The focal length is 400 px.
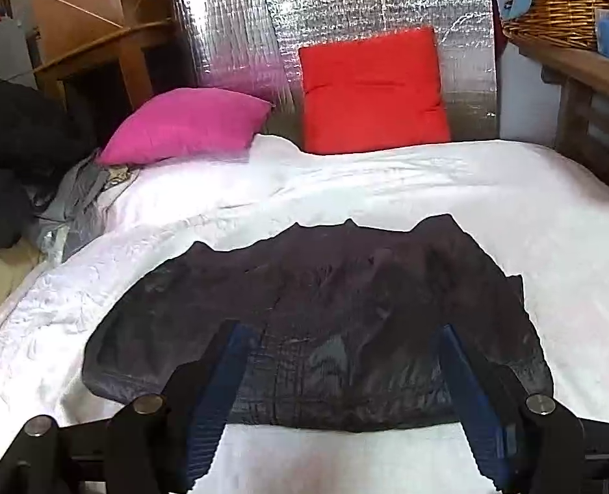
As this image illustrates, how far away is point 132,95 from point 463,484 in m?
1.227

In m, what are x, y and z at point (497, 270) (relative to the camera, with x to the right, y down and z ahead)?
(0.224, 0.030, 0.426)

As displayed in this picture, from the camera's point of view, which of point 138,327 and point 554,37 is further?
point 554,37

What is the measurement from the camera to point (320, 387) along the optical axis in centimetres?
35.1

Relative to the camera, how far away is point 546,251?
51.0cm

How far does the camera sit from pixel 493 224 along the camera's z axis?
595 mm

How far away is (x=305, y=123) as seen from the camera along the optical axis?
1065mm

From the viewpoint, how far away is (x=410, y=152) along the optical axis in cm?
90.1

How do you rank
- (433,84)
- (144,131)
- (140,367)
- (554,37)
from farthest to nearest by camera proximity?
(433,84) > (144,131) > (554,37) > (140,367)

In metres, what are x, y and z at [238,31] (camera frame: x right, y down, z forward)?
(-0.220, -0.667, 1.105)

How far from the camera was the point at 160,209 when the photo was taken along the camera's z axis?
0.877m

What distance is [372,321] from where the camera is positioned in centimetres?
39.0

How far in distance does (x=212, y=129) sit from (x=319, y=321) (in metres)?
0.585

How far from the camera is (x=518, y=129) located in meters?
1.110

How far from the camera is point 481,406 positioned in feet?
0.265

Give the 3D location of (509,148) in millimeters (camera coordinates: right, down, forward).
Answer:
(477, -225, 822)

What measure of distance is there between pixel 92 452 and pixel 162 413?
19 millimetres

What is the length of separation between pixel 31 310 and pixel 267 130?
89.8 cm

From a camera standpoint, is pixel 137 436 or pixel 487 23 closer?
pixel 137 436

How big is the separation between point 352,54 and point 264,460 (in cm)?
104.5

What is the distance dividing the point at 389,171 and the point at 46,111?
861 millimetres

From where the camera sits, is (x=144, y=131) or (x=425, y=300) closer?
(x=425, y=300)

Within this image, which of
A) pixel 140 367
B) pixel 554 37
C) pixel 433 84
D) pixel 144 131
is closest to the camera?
pixel 140 367
